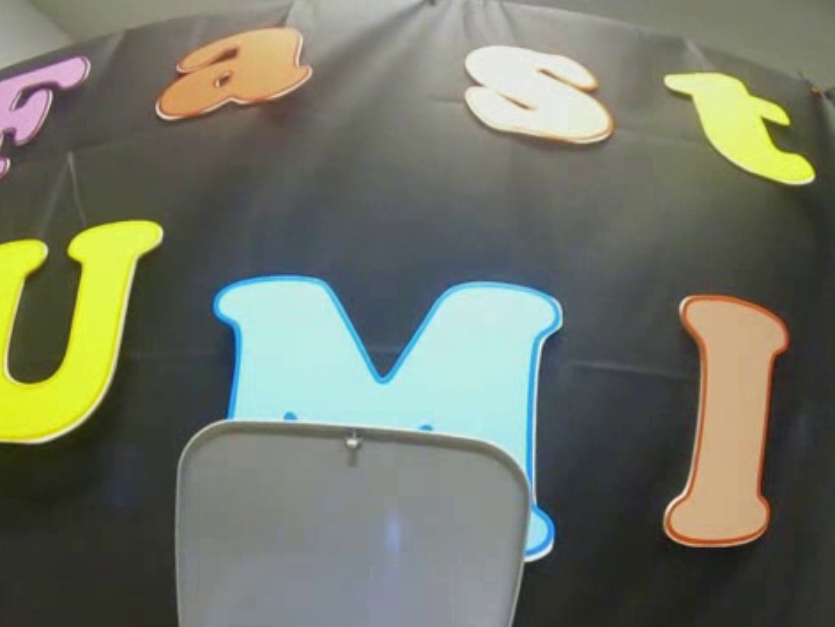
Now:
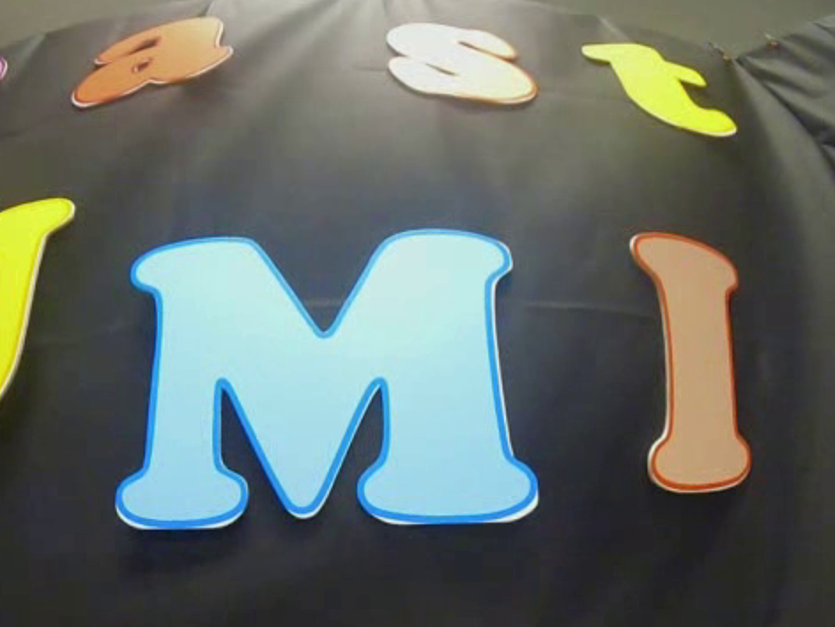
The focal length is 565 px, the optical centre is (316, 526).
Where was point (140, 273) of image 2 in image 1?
[222, 305]
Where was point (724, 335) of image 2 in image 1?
[762, 399]
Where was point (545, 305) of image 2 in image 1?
[589, 364]
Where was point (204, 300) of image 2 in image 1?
[278, 337]
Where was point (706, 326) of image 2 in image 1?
[745, 391]
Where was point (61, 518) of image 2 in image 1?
[142, 518]
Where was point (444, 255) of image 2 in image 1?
[499, 311]
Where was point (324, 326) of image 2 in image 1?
[383, 372]
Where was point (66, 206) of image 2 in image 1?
[154, 230]
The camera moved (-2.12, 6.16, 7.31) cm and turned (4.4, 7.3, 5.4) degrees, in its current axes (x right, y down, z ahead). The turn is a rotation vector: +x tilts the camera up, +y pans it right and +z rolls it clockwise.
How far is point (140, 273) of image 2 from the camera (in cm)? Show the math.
Same point in image 1: (222, 305)
Lens distortion: too large to triangulate
Estimated depth ≈ 43.5 cm
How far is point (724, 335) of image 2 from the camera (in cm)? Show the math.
Same point in image 1: (762, 399)
Lens distortion: too large to triangulate
Estimated depth ≈ 42.6 cm
